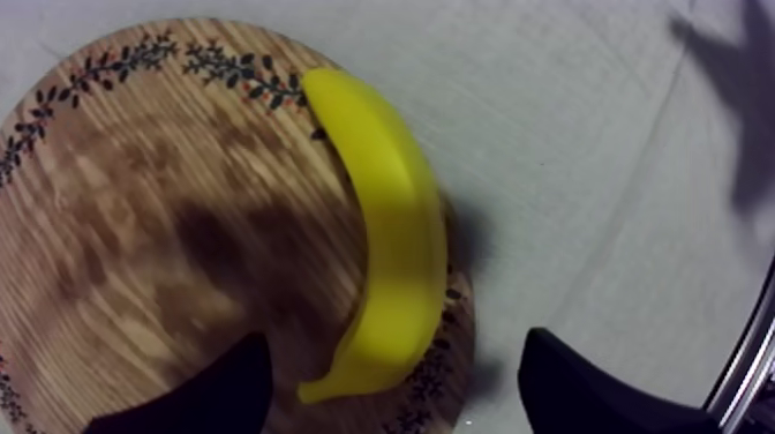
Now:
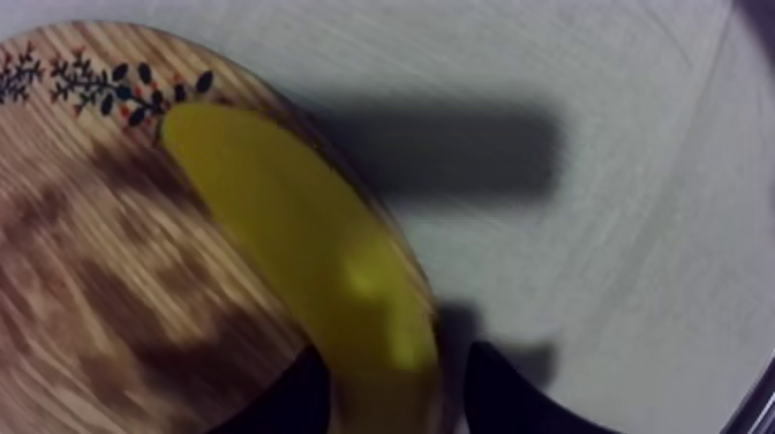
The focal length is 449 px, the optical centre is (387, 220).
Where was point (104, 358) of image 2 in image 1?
[181, 287]
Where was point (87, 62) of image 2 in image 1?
[219, 48]
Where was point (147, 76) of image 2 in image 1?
[269, 64]
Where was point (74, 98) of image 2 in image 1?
[204, 73]
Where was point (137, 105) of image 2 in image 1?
[258, 84]
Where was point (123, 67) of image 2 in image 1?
[250, 56]
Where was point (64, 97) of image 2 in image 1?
[194, 71]
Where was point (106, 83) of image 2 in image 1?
[234, 65]
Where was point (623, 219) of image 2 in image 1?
[600, 202]
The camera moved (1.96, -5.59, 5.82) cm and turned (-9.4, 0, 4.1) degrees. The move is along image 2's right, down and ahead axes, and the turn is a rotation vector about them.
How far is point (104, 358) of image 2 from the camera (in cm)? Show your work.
Match in image 1: (181, 287)
Lens distortion: too large to triangulate
Depth ≈ 16.9 cm
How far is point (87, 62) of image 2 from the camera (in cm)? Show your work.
Match in image 1: (219, 48)
Lens distortion: too large to triangulate
Depth ≈ 13.4 cm
